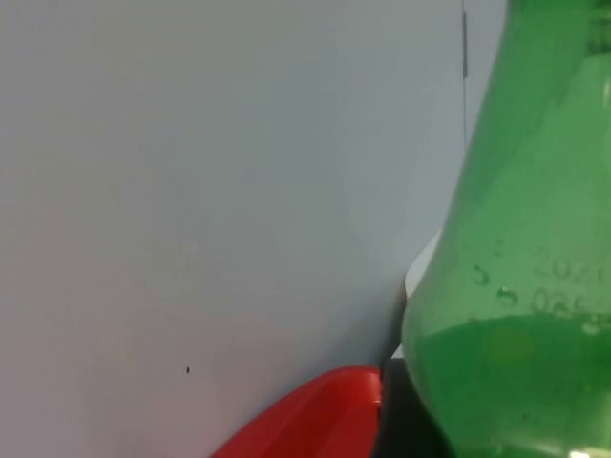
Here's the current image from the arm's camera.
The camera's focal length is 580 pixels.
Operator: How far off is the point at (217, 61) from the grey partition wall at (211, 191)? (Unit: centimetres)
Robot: 4.8 centimeters or so.
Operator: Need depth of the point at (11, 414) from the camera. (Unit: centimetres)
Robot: About 17.9 centimeters from the camera.
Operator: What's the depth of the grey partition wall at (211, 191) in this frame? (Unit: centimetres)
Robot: Somewhere near 22.8 centimeters.
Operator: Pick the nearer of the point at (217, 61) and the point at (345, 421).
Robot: It's the point at (217, 61).
